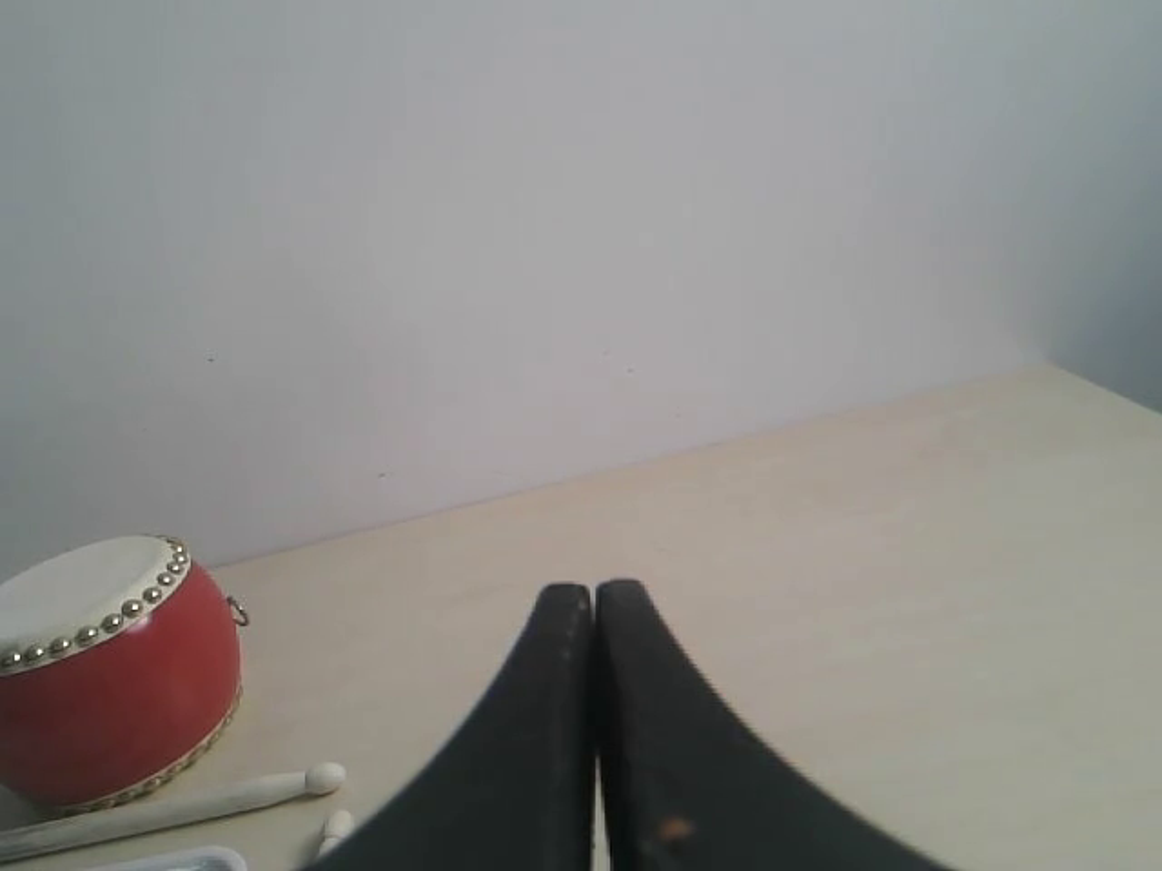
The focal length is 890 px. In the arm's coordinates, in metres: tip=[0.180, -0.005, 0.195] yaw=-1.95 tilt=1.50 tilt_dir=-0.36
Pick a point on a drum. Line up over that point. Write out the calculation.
Drum: pixel (115, 697)
Going straight down, the gripper lands: below the picture
Error right in the picture ≈ -0.267 m
Error up in the picture ≈ 0.252 m
Picture right, in the arm's axes = (cos(yaw), sin(yaw)) = (cos(-1.95), sin(-1.95)) = (-0.370, -0.929)
Picture up, in the arm's axes = (-sin(yaw), cos(yaw)) = (0.929, -0.370)
Move = error right × picture right + error up × picture up = -0.267 × (-0.370, -0.929) + 0.252 × (0.929, -0.370) = (0.333, 0.155) m
New position = tip + move = (0.180, -0.005) + (0.333, 0.155) = (0.513, 0.150) m
Length of the move = √(0.333² + 0.155²) = 0.367 m
Already lined up (within 0.02 m)? 0.367 ≥ 0.02, so no
